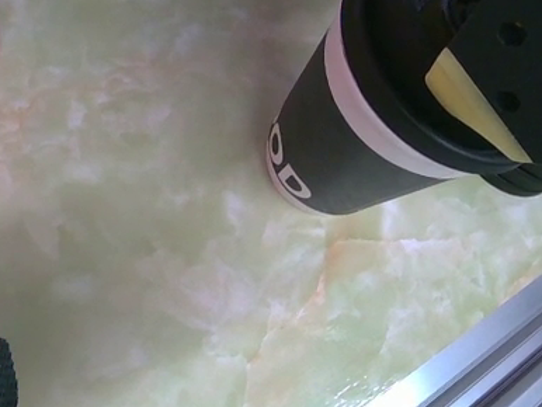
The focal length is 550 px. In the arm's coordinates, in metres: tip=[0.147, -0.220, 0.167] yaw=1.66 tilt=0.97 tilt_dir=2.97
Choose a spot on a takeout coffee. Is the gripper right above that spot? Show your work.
Takeout coffee: at (364, 142)
Where the gripper would land: (143, 372)
Error right in the picture ≈ 0.052 m
Error up in the picture ≈ 0.071 m
Picture right, in the arm's axes = (cos(yaw), sin(yaw)) = (cos(1.66), sin(1.66)) = (-0.089, 0.996)
Picture up, in the arm's axes = (-sin(yaw), cos(yaw)) = (-0.996, -0.089)
Move = error right × picture right + error up × picture up = 0.052 × (-0.089, 0.996) + 0.071 × (-0.996, -0.089) = (-0.075, 0.045) m
Goal = tip + move = (0.147, -0.220) + (-0.075, 0.045) = (0.072, -0.175) m
Length of the move = √((-0.075)² + 0.045²) = 0.087 m
Lined up (within 0.02 m)? 0.087 ≥ 0.02, so no
